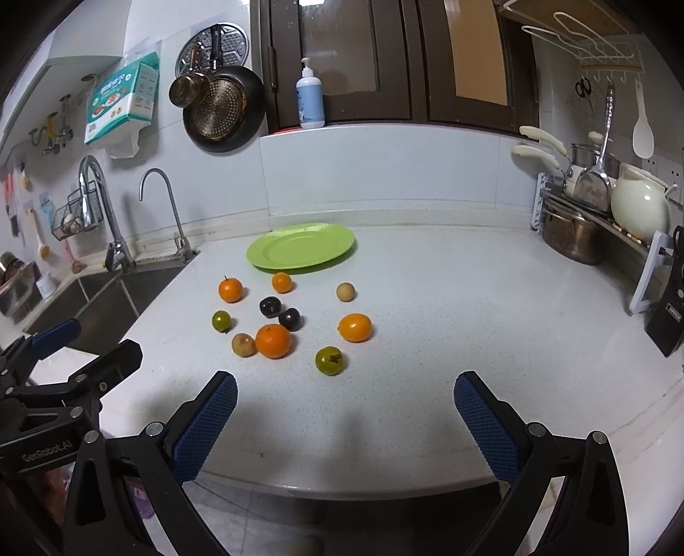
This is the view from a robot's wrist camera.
**Question:** Work out whether the point at [296, 208] or the point at [517, 335] is the more distant one.
**Answer:** The point at [296, 208]

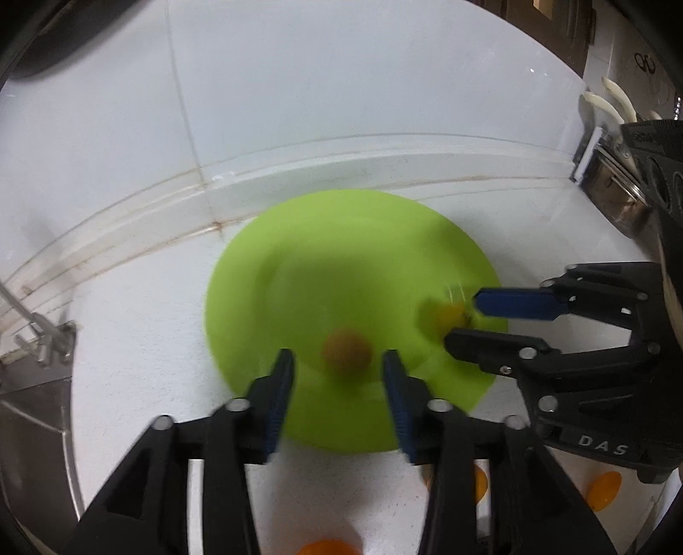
**Question:** Work out whether the point at [202, 83] or the point at [547, 174] is the more distant one.
**Answer:** The point at [547, 174]

